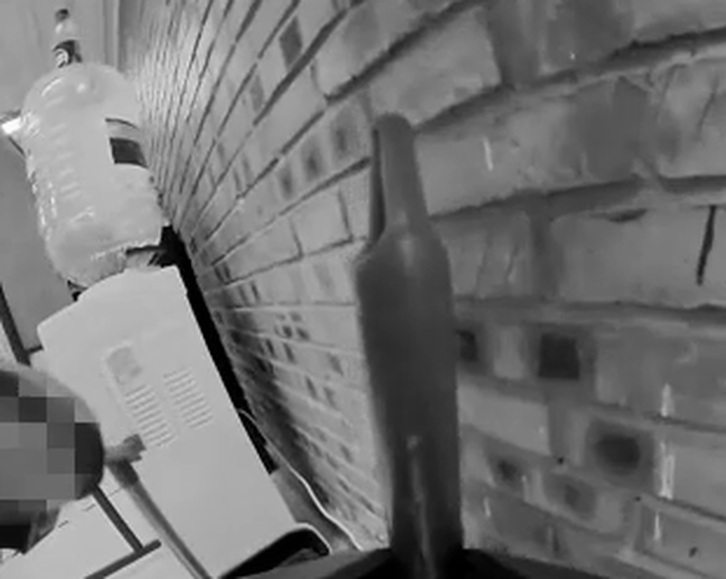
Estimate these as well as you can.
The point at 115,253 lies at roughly 25.7 in from the camera.
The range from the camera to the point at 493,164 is 7.7 in.
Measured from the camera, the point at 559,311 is 7.1 in away.
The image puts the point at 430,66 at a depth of 8.3 in.
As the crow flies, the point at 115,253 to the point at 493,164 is 28.1 in.
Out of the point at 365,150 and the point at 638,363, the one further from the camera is the point at 365,150.
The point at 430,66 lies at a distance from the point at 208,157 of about 23.0 in.
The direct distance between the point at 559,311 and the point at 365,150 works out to 7.7 in.
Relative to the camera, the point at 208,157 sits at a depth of 26.8 in.
